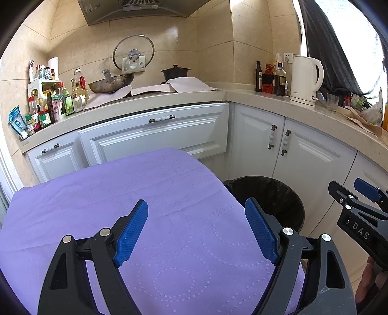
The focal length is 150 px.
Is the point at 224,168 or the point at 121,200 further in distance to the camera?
the point at 224,168

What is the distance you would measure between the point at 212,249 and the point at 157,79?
4.097 feet

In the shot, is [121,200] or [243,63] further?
[243,63]

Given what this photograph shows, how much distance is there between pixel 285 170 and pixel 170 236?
59.2cm

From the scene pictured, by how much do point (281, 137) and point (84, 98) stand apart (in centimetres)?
100.2

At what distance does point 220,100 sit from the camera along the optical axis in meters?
0.778

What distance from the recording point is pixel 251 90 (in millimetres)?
892

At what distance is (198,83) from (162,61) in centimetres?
47.2

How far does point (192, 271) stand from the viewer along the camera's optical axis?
0.175 metres

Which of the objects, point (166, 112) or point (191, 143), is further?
point (191, 143)

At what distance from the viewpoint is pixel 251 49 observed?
777 millimetres

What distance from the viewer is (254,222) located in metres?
0.094

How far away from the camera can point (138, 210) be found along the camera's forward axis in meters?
0.097

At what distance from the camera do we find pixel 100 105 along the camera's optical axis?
0.557 meters

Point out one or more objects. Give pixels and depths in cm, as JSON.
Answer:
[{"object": "bin", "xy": [269, 196], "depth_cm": 47.9}, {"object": "purple cloth", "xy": [145, 193], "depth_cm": 32.4}, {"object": "black pot", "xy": [175, 72], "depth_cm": 83.7}, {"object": "wok", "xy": [110, 83], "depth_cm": 63.8}]

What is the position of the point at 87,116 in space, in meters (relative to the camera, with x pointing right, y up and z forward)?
(-0.478, 0.205, 0.503)

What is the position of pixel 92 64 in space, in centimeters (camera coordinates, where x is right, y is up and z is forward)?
(-80.0, 76.2, 74.9)

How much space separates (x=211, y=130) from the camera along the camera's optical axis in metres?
0.808
